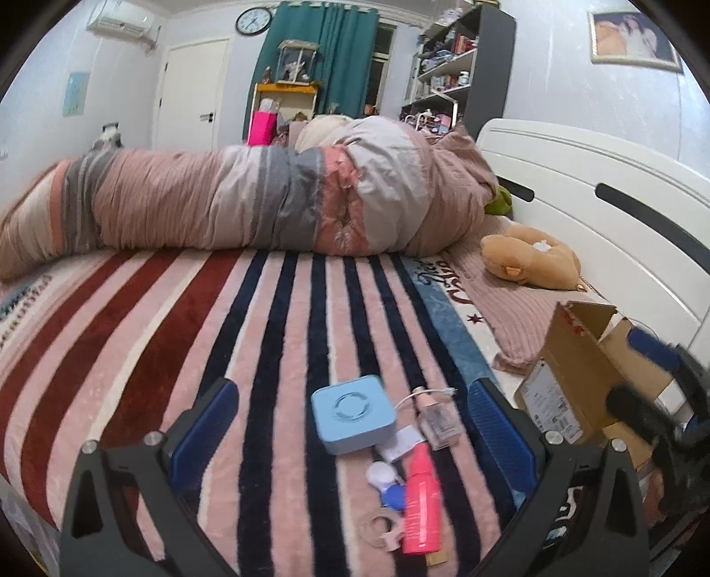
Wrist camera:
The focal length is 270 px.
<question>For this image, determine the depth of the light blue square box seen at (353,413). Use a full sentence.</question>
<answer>The photo places the light blue square box seen at (353,413) at a depth of 0.264 metres.</answer>
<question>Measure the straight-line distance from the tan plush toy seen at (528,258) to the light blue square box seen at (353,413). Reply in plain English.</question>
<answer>Straight-line distance, the tan plush toy seen at (528,258) to the light blue square box seen at (353,413): 0.501 metres.</answer>
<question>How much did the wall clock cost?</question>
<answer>Can't tell from the photo.</answer>
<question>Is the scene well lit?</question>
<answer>Yes, the room is brightly and fairly evenly lit.</answer>
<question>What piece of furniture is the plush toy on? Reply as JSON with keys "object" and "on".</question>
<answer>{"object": "plush toy", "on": "bed"}</answer>
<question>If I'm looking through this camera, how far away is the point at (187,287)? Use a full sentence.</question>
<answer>The distance between the lens and the point at (187,287) is 0.451 metres.</answer>
